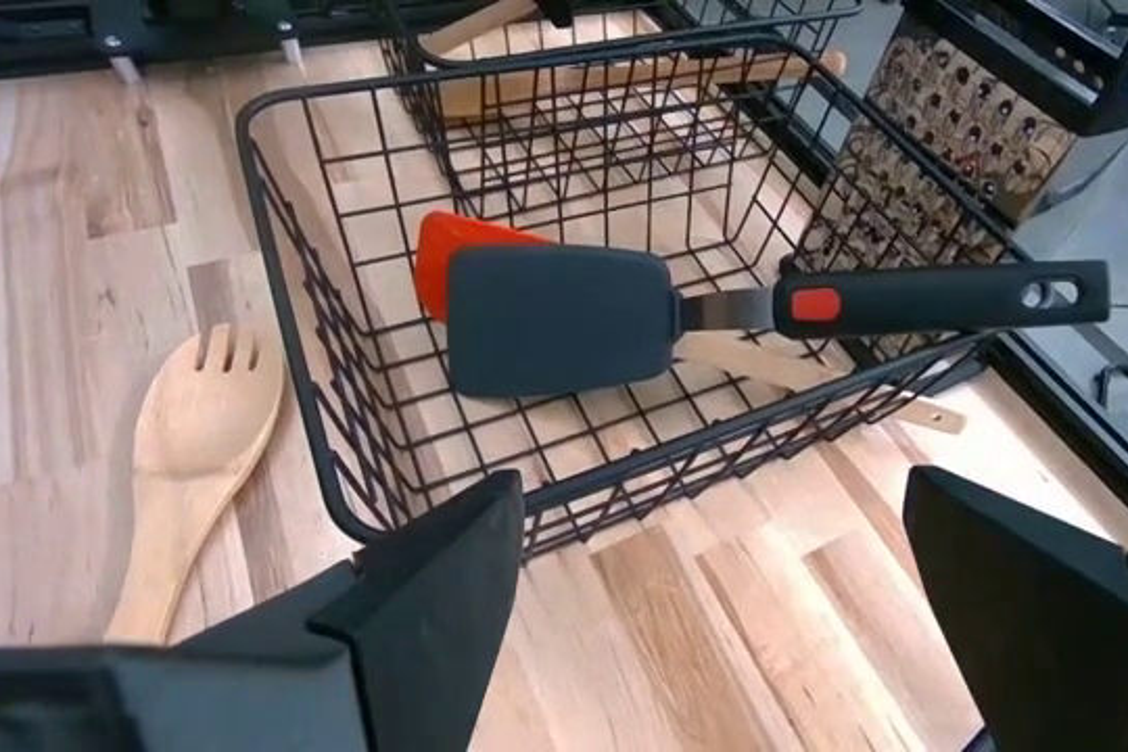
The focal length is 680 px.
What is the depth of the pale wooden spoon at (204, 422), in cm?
32.2
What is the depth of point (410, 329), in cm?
37.4
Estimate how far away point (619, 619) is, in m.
0.294
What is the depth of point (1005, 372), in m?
0.414
